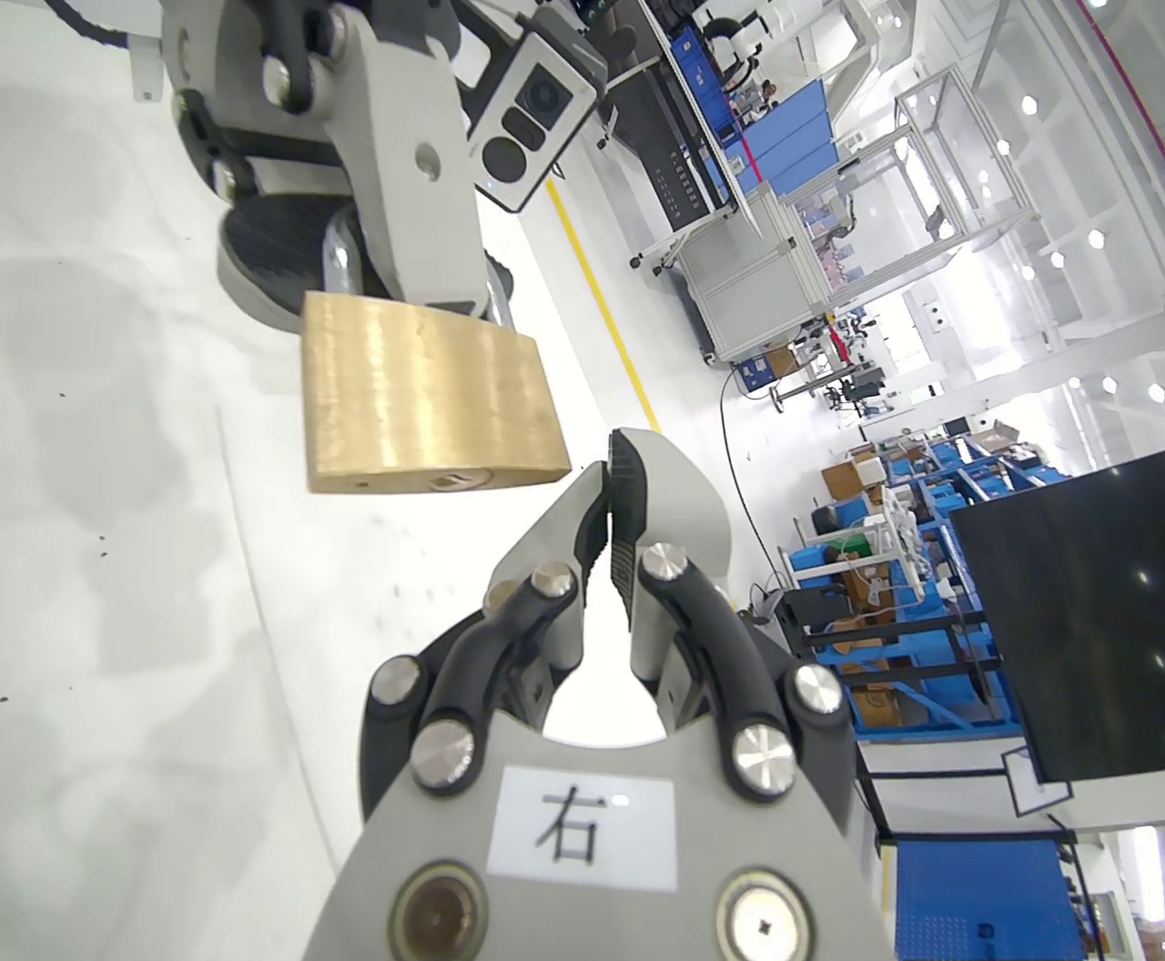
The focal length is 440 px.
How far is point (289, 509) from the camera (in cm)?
26.0
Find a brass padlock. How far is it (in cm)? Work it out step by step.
Pixel: (426, 410)
Endpoints: (302, 393), (551, 393)
Apparent span = 551 - 302 = 249 px
Actual span ≈ 4.3 cm
Depth = focal length × actual span / apparent span = 440 × 4.3 / 249 = 7.6 cm
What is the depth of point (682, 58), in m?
2.44
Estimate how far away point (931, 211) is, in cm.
255.5
